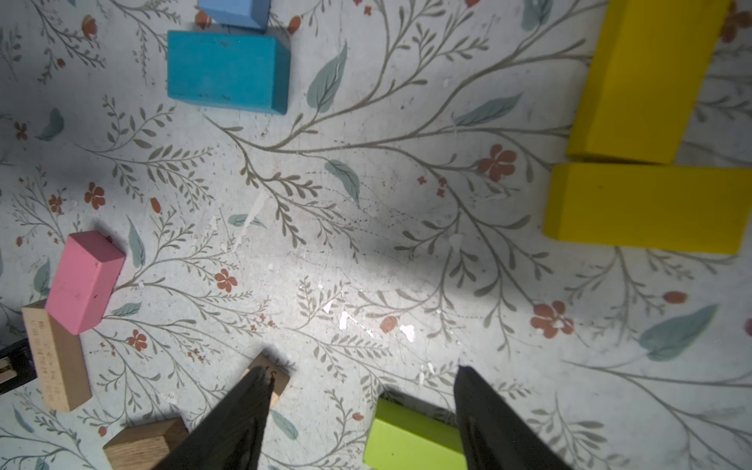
Query: Left of the end effector or right of it, where's the pink domino-shaped building block at (92, 260)?
Result: left
Query: Looking at this wrist-camera photo, should the end effector go up or down to be pointed right at the teal block at (225, 71)?
Result: up
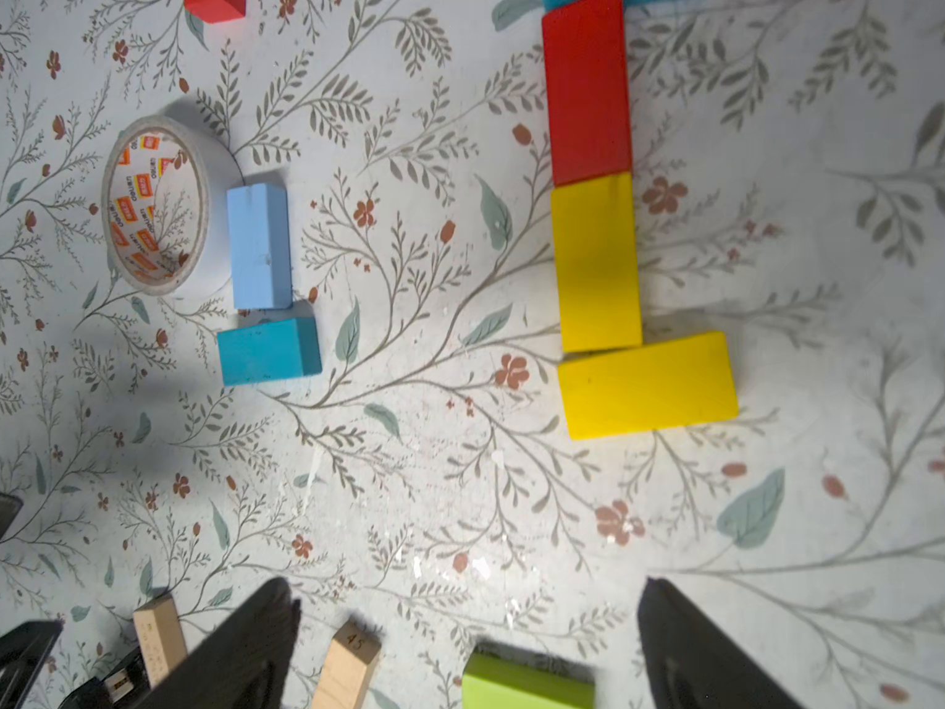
Query: Left of the end effector or right of it, where's the teal block at (273, 351)?
Result: left
Query: Looking at this wrist-camera photo, should the end effector go up or down to be pointed right at the lime green block at (524, 704)?
Result: down
